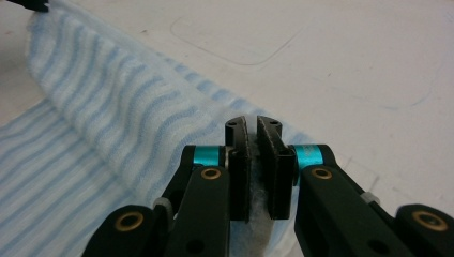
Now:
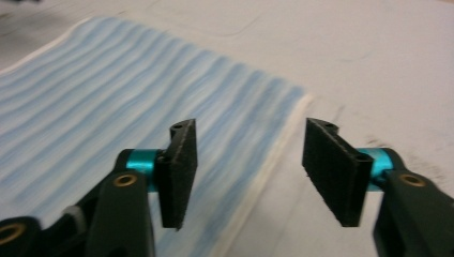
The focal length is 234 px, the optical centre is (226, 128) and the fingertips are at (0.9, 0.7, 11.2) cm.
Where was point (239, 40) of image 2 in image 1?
[263, 72]
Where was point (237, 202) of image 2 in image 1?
out of view
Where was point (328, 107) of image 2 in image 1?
[360, 175]
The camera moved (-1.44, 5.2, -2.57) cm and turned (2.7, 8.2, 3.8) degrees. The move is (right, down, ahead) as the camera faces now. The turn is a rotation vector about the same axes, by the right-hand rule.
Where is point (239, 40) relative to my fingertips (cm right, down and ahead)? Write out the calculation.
Same point in image 1: (263, 72)
Lens distortion: small
Without the rotation = (263, 72) rotated by (-2.7, -8.2, -3.8) degrees = (226, 83)
Disparity in y = 83 − 40 = 43 px
Pixels from centre = 83 − 128 = -45 px
Depth = (focal length × move down − pixels from centre × move ahead) / disparity = (234 × 5.2 − (-45) × (-2.57)) / 43 = (1216.8 − 115.65) / 43 = 1101.15 / 43 = 25.6 cm
Right of the camera = (x − centre x) × depth / focal length = (239 − 226) × 25.6 / 234 = 1.4 cm
Down from the camera = (y − centre y) × depth / focal length = (40 − 128) × 25.6 / 234 = -9.6 cm
From the fingertips = (right, down, depth) − fingertips = (1.4, -9.6, 25.6) − (0.9, 0.7, 11.2) = (0.5, -10.3, 14.4) cm
If I closed now, would that point be between the fingertips? no
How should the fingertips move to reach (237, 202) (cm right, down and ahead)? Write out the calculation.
Same point in image 1: out of view, so can't triangulate
Depth by eye ≈ 14.3 cm
Right of the camera = (x − centre x) × depth / focal length = (237 − 226) × 14.3 / 234 = 0.7 cm
Down from the camera = (y − centre y) × depth / focal length = (202 − 128) × 14.3 / 234 = 4.5 cm
From the fingertips = (right, down, depth) − fingertips = (0.7, 4.5, 14.3) − (0.9, 0.7, 11.2) = (-0.2, 3.8, 3.1) cm
If I closed now, would that point be between the fingertips? no
